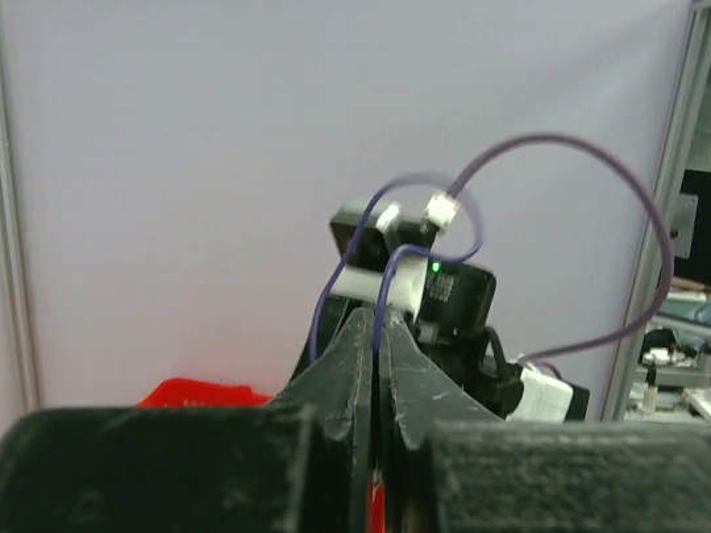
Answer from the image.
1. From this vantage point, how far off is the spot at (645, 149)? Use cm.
73.4
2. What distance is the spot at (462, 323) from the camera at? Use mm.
373
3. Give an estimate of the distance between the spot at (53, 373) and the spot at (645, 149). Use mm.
1069
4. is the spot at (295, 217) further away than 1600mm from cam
no
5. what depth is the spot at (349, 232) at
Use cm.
33.4
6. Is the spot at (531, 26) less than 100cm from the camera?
yes
